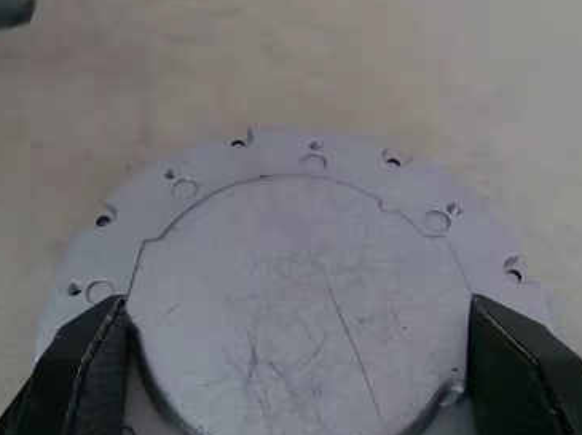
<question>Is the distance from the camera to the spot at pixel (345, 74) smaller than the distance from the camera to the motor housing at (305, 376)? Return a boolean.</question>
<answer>false</answer>
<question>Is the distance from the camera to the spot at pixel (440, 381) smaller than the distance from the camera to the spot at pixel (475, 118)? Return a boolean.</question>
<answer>true</answer>
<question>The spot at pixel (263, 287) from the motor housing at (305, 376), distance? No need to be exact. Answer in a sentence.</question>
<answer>The actual distance between the spot at pixel (263, 287) and the motor housing at (305, 376) is close to 16 mm.</answer>
